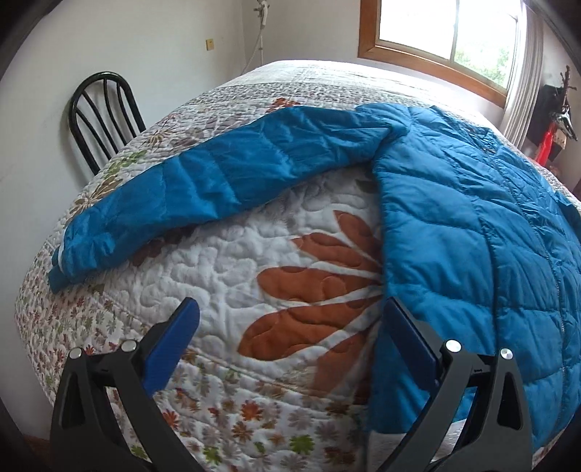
The spot at (267, 240) has a depth from the camera of 17.9cm.
The segment joining the spot at (229, 281) and the spot at (320, 409) has a length of 10.8cm.
In camera coordinates, the spot at (229, 281) has a depth of 15.6cm.
From where the picture was taken, the spot at (320, 409) is about 10.1cm away.
